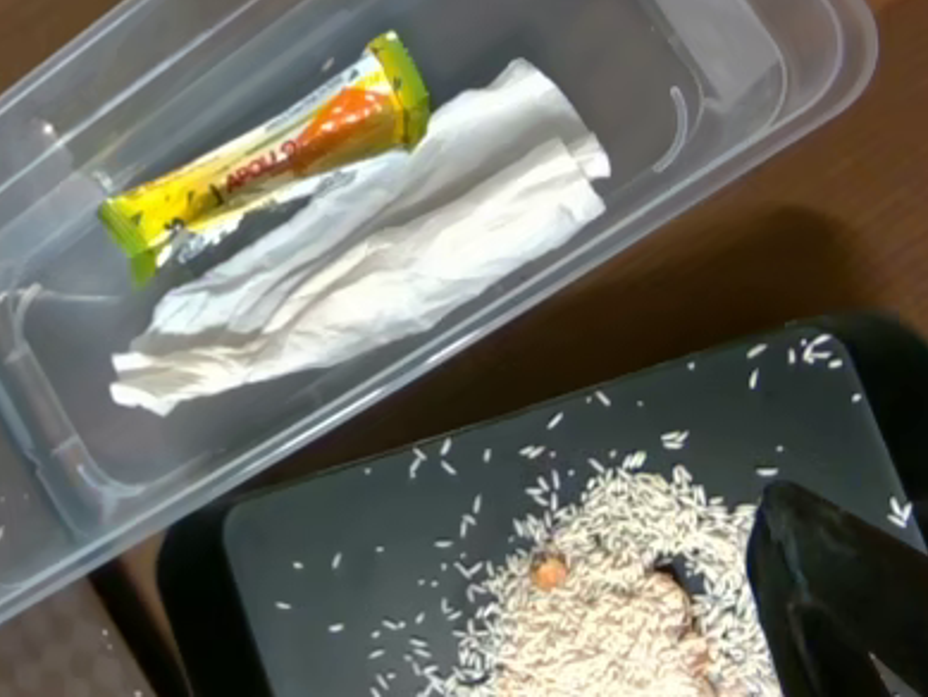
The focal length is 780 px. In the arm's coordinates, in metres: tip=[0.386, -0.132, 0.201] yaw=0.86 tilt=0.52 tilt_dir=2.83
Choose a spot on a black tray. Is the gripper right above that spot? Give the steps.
Black tray: pixel (850, 423)
Where the gripper would land: (480, 377)
Gap right in the picture ≈ 0.130 m
Gap up in the picture ≈ -0.013 m
Picture right, in the arm's axes = (cos(yaw), sin(yaw)) = (cos(0.86), sin(0.86)) = (0.652, 0.758)
Picture up, in the arm's axes = (-sin(yaw), cos(yaw)) = (-0.758, 0.652)
Move = gap right × picture right + gap up × picture up = 0.130 × (0.652, 0.758) + (-0.013) × (-0.758, 0.652) = (0.095, 0.090) m
New position = tip + move = (0.386, -0.132) + (0.095, 0.090) = (0.481, -0.042) m
Length of the move = √(0.095² + 0.090²) = 0.131 m
Lined up (within 0.02 m)? 0.131 ≥ 0.02, so no
